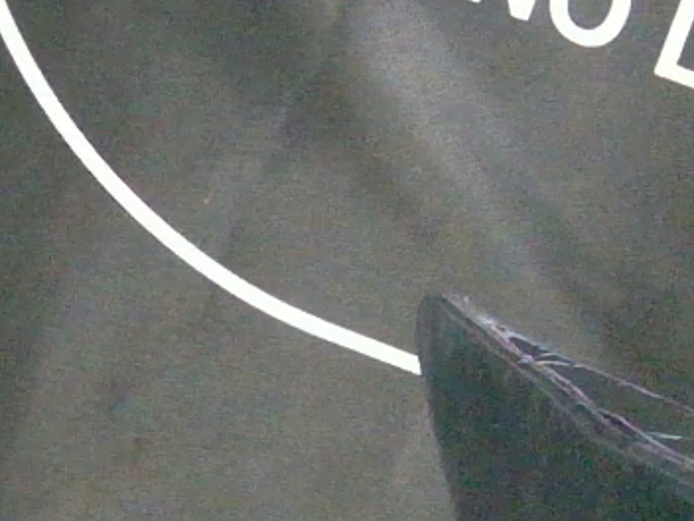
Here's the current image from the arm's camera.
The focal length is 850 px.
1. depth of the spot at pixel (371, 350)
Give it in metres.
0.225 metres.
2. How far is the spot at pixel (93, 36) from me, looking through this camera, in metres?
0.199 metres.
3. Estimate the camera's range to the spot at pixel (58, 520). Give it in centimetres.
20.9 centimetres.
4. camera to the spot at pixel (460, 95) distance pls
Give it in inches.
8.8 inches.
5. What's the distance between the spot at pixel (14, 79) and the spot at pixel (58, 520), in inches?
4.4 inches.
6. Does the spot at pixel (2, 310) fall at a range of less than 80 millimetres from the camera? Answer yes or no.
No.
